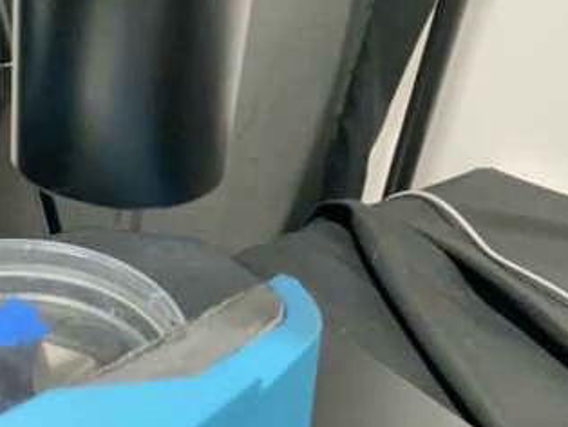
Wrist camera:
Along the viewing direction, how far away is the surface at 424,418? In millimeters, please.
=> 236
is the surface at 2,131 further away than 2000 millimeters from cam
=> No
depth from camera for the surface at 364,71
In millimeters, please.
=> 1064
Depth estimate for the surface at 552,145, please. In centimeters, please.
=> 94.3
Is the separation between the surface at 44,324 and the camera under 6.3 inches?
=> No
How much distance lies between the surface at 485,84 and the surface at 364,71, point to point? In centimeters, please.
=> 15.9
